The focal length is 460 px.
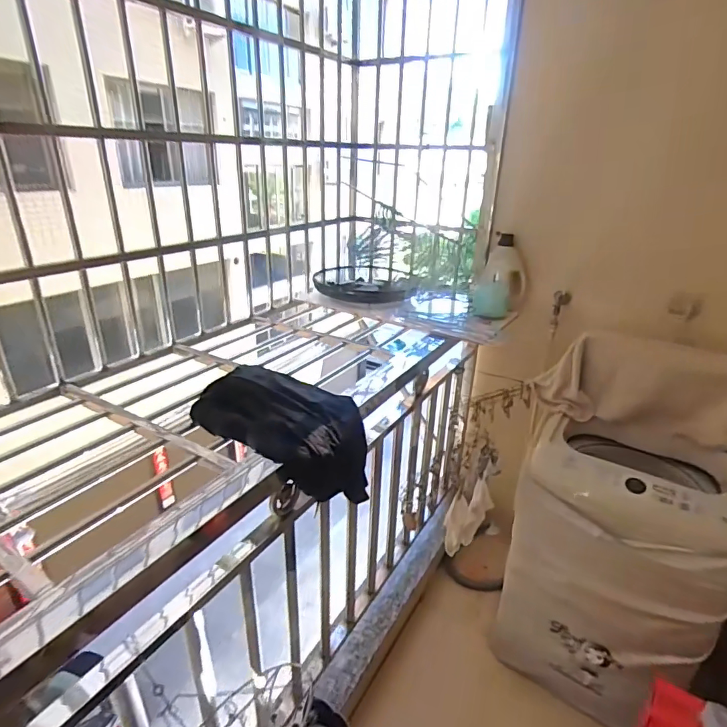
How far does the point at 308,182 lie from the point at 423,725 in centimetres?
191.0

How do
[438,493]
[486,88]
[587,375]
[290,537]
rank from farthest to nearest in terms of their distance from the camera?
[438,493] > [486,88] > [587,375] > [290,537]

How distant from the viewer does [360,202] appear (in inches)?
80.03

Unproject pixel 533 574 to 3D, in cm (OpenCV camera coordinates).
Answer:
(54.0, 67.2, 144.9)

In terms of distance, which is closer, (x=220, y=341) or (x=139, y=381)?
(x=139, y=381)

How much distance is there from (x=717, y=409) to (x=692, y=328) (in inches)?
13.33

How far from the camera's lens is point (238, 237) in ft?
4.99

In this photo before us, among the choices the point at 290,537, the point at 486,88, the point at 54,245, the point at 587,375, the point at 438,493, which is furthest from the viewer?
the point at 438,493

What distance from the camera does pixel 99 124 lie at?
1.08 m

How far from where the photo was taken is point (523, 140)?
5.350 feet

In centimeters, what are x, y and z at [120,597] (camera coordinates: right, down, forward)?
(-33.8, 32.5, 63.3)

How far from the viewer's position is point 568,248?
5.305 ft

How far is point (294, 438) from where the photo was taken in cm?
90.1

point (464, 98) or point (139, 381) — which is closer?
point (139, 381)

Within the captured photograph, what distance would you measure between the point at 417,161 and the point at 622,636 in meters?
1.73

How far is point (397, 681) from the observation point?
1.53 m

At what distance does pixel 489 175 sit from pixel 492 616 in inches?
65.81

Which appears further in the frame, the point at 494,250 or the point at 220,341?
the point at 494,250

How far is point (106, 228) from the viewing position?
3.842 feet

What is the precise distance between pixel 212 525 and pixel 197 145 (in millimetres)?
1097

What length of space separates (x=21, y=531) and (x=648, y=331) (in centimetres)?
181.9

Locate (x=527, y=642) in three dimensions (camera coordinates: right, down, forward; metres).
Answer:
(0.533, 0.908, 1.484)

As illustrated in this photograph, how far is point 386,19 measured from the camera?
1653 millimetres
